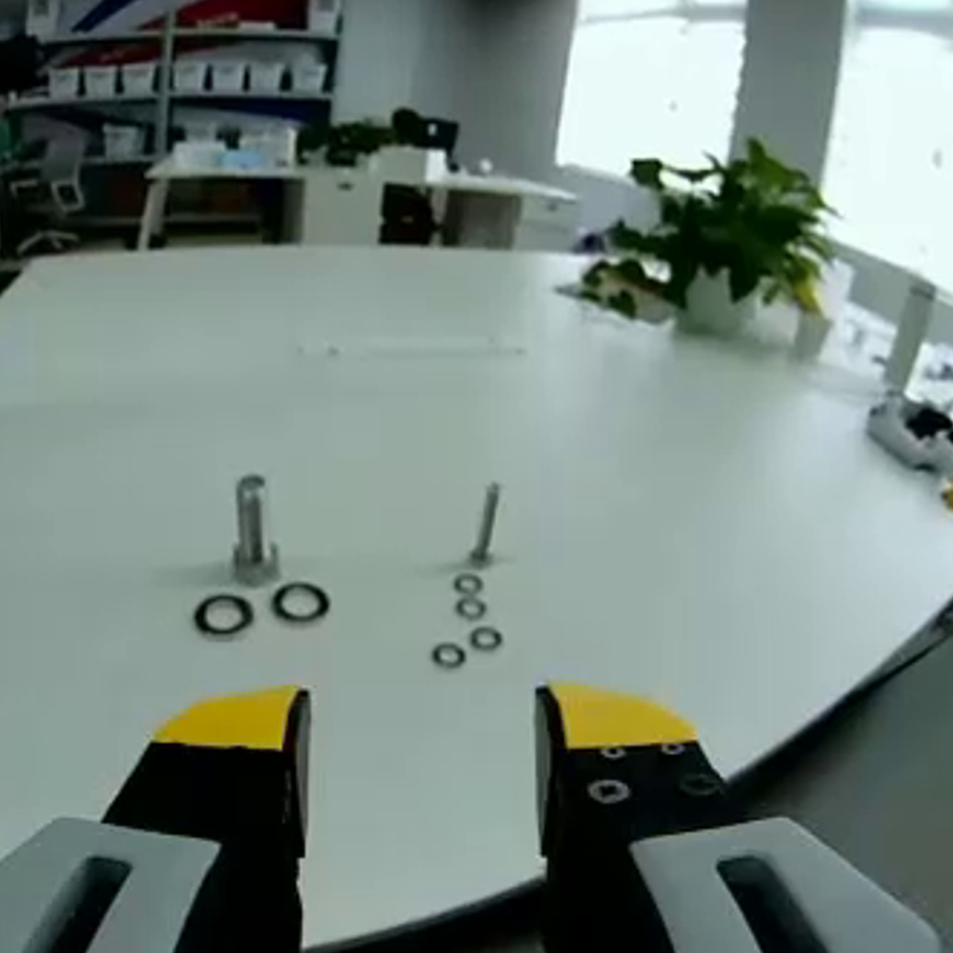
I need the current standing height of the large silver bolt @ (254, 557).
6.5cm

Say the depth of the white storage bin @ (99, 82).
425.3cm

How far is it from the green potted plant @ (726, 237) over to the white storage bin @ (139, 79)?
529.3cm

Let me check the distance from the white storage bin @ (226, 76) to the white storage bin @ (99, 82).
116.3cm

